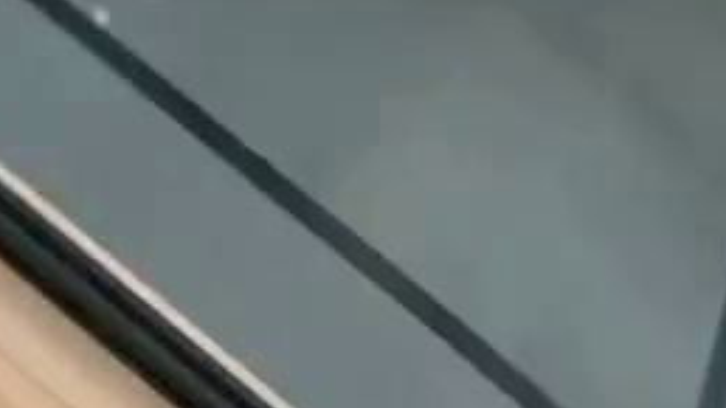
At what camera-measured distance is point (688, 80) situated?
2655 mm

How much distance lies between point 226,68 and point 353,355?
614 millimetres

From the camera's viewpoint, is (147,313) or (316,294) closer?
(147,313)

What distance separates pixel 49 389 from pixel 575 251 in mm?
1687

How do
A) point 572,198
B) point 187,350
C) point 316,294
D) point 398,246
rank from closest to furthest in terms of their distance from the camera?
point 187,350 < point 316,294 < point 398,246 < point 572,198

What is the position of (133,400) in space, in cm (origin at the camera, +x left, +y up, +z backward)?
(9.8, -8.5, -37.9)

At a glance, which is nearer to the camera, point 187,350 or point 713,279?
point 187,350

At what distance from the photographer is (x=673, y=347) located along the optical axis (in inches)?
76.96

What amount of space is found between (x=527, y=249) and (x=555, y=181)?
249mm

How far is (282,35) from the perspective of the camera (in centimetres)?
187.5

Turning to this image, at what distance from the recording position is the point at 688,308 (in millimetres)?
2058

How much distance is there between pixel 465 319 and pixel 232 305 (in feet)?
1.518

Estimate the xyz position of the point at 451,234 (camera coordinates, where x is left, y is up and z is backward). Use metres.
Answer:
(-0.158, -0.062, -1.777)

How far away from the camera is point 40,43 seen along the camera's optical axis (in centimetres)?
153.0

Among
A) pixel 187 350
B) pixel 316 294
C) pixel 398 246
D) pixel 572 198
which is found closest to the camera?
pixel 187 350

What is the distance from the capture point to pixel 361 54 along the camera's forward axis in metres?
1.969

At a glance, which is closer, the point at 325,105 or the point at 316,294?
the point at 316,294

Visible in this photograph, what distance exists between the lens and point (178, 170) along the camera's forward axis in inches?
59.51

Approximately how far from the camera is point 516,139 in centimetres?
207.7

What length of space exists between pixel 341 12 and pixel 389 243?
1.969 ft

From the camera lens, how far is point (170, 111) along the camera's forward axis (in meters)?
1.591

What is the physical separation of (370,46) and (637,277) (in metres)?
0.736

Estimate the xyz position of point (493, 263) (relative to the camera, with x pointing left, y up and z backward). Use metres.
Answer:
(-0.238, -0.115, -1.792)
